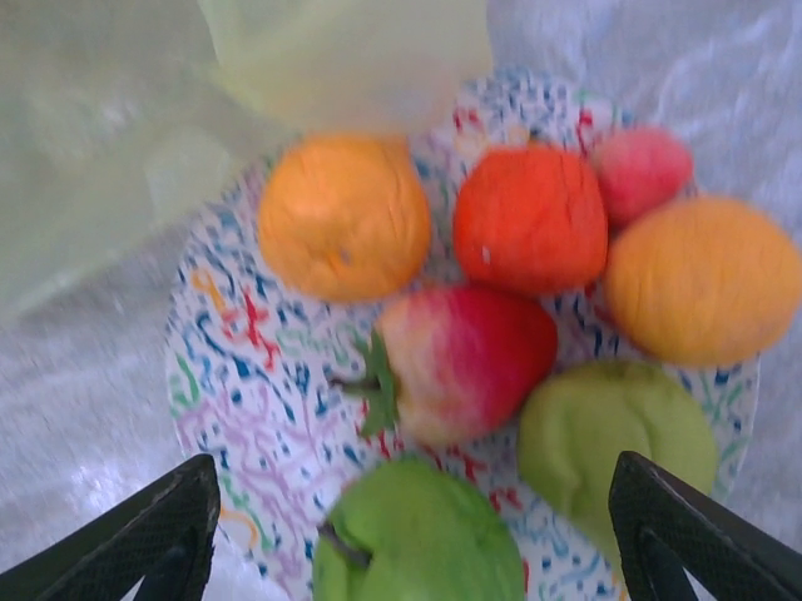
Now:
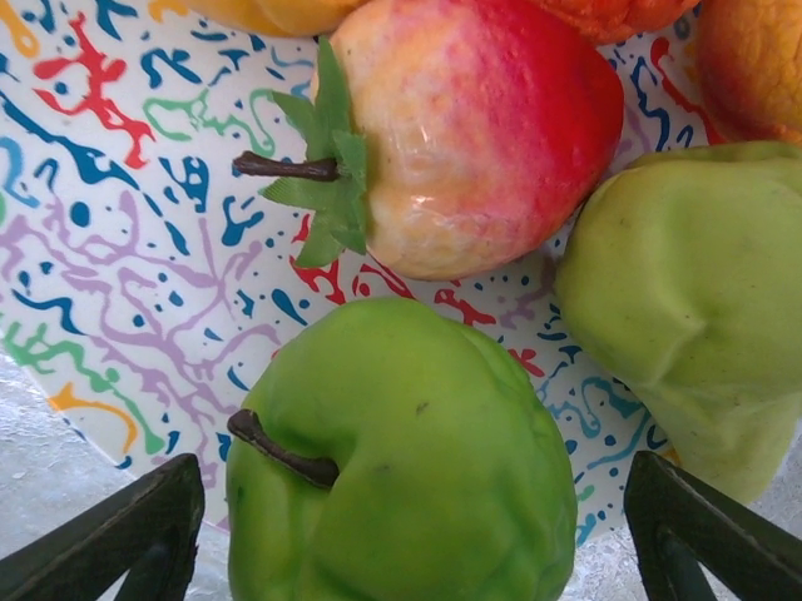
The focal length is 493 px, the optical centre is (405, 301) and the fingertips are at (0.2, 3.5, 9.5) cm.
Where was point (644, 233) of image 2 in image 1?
[547, 426]
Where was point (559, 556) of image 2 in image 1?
out of view
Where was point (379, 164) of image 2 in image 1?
[400, 387]
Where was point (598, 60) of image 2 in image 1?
[536, 313]
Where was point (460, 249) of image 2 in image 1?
[444, 432]
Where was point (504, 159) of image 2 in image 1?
[464, 389]
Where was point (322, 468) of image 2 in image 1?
[364, 554]
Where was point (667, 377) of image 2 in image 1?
[573, 512]
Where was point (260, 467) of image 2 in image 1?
[331, 554]
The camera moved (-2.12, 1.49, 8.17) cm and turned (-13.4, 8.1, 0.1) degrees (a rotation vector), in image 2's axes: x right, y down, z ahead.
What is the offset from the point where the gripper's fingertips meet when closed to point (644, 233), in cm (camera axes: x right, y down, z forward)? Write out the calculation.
Match in image 1: (547, 426)
Lens distortion: small
Without the rotation = (547, 426) rotated by (13.4, -8.1, -0.1) degrees = (471, 306)
Shift in x = 471 - 644 = -173 px
Pixels from centre = 471 - 405 = 66 px
Depth = (focal length * move right - pixels from centre * move ahead) / shift = (493 * (-2.12) - 66 * 8.17) / (-173) = (-1045.16 - 539.22) / (-173) = -1584.38 / (-173) = 9.2 cm
Right of the camera = (x - centre x) * depth / focal length = (644 - 405) * 9.2 / 493 = 4.5 cm
Down from the camera = (y - centre y) * depth / focal length = (233 - 301) * 9.2 / 493 = -1.3 cm
From the fingertips = (right, down, depth) - fingertips = (4.5, -1.3, 9.2) - (0.2, 3.5, 9.5) = (4.3, -4.8, -0.3) cm
Between the fingers? no
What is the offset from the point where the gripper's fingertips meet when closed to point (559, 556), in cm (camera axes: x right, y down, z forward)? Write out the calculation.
Match in image 1: out of view, so can't triangulate
Depth ≈ 8.6 cm
Right of the camera = (x - centre x) * depth / focal length = (559 - 405) * 8.6 / 493 = 2.7 cm
Down from the camera = (y - centre y) * depth / focal length = (556 - 301) * 8.6 / 493 = 4.4 cm
From the fingertips = (right, down, depth) - fingertips = (2.7, 4.4, 8.6) - (0.2, 3.5, 9.5) = (2.5, 0.9, -0.9) cm
Between the fingers? maybe
